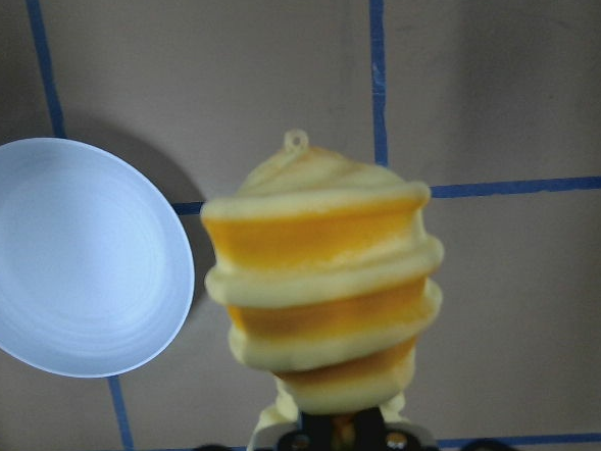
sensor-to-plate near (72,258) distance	39.2 cm
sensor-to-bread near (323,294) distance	9.9 cm
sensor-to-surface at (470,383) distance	41.7 cm
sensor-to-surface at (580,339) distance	40.2 cm
